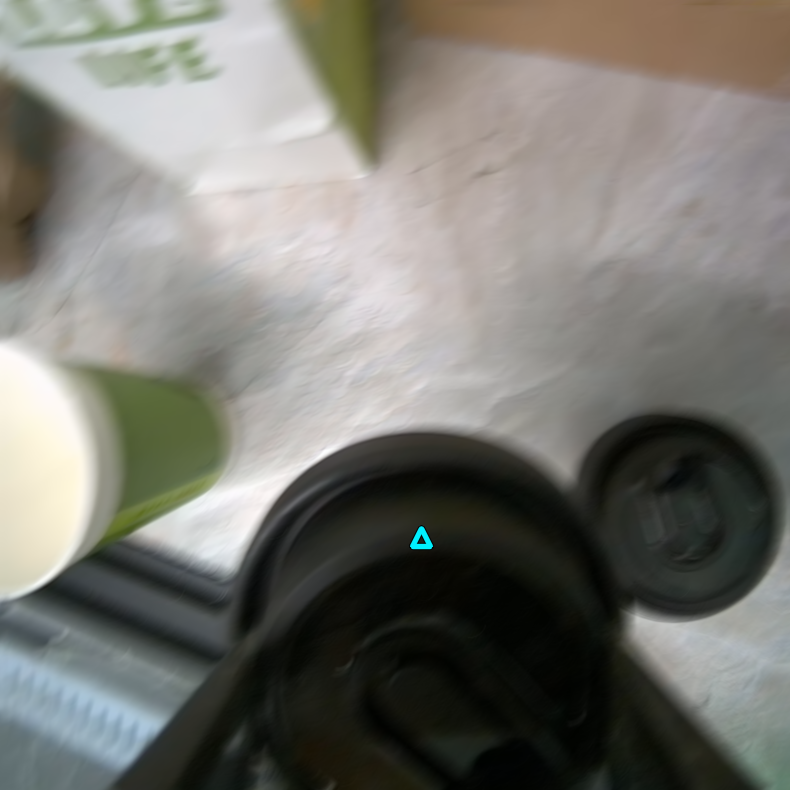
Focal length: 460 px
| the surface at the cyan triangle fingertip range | 32 mm |
